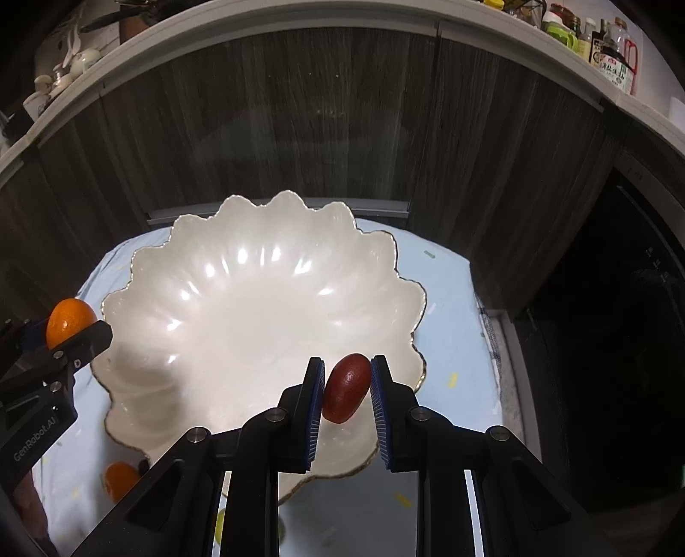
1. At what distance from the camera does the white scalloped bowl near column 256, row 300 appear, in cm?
The camera is 25.7 cm from the white scalloped bowl near column 256, row 300.
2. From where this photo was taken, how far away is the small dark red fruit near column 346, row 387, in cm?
It's about 10.6 cm away.
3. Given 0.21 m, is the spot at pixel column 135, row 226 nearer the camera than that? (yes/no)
No
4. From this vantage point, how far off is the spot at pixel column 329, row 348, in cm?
It's 22.8 cm away.
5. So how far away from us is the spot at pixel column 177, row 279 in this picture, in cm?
About 24.3 cm from the camera.
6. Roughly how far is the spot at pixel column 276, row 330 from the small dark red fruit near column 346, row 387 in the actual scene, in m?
They're about 0.148 m apart.
